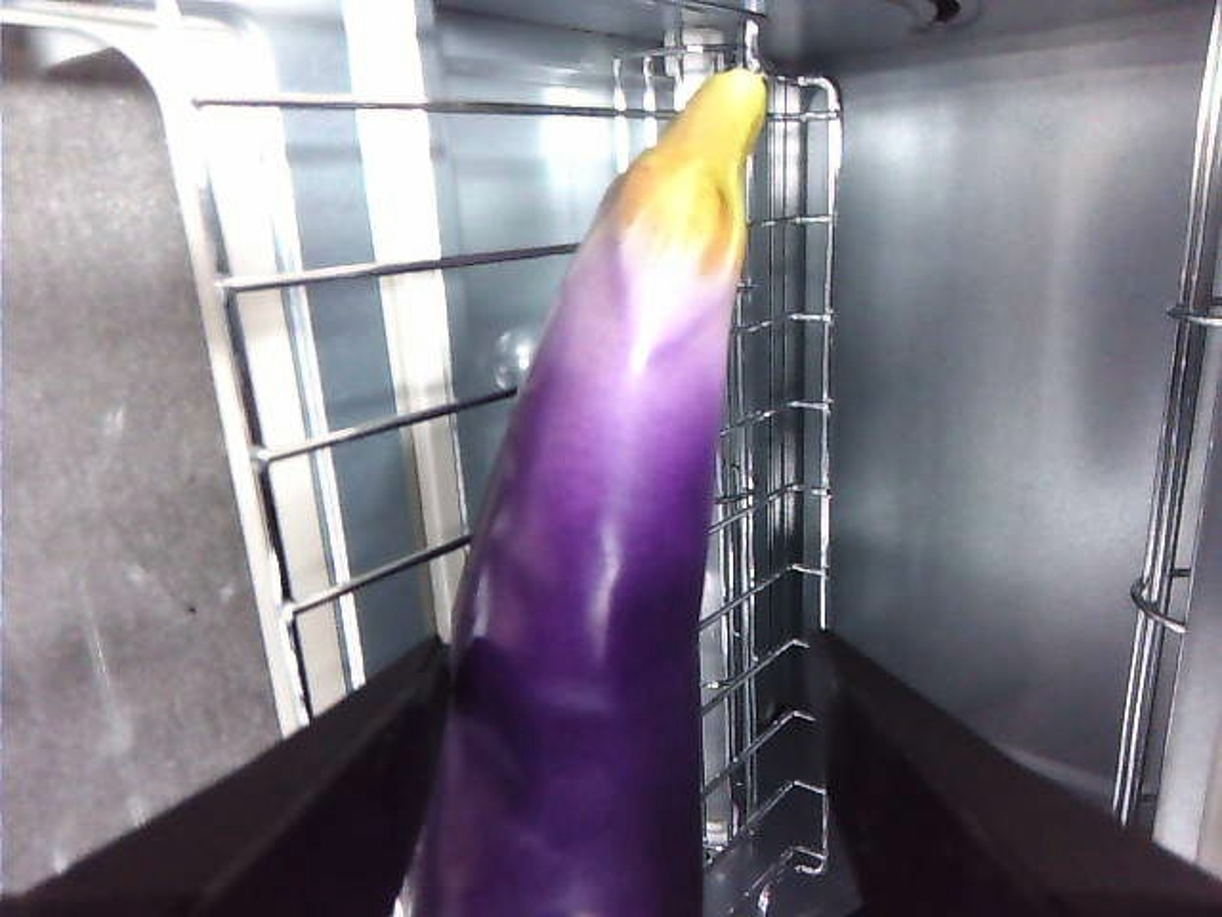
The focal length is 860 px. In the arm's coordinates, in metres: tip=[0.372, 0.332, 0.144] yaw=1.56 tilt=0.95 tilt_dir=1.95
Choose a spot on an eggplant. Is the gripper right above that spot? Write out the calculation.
Eggplant: pixel (566, 793)
Spot straight below the gripper: (633, 662)
Offset right in the picture ~ -0.017 m
Offset up in the picture ~ -0.012 m
Picture right, in the arm's axes = (cos(yaw), sin(yaw)) = (cos(1.56), sin(1.56)) = (0.011, 1.000)
Picture up, in the arm's axes = (-sin(yaw), cos(yaw)) = (-1.000, 0.011)
Move = offset right * picture right + offset up * picture up = -0.017 * (0.011, 1.000) + (-0.012) * (-1.000, 0.011) = (0.012, -0.017) m
New position = tip + move = (0.372, 0.332) + (0.012, -0.017) = (0.384, 0.315) m
Distance to move = sqrt(0.012**2 + (-0.017)**2) = 0.021 m
Lined up (within 0.02 m)? 0.021 >= 0.02, so no
